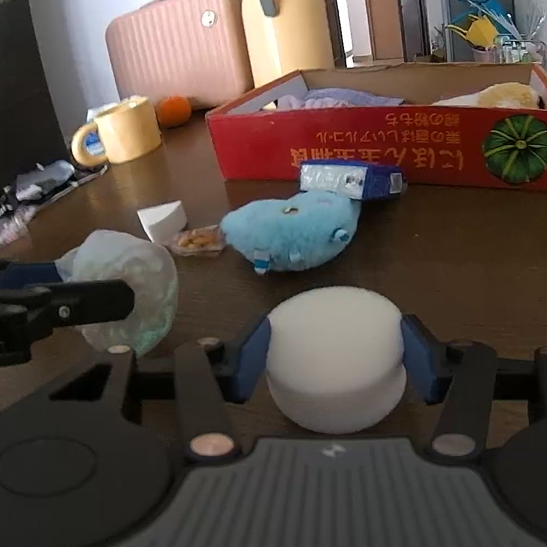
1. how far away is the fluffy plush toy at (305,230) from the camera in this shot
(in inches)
roughly 9 in
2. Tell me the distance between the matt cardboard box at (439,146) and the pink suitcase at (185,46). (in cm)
roughly 57 cm
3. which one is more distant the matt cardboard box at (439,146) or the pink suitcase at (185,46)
the pink suitcase
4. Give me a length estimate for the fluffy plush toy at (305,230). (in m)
roughly 0.08 m
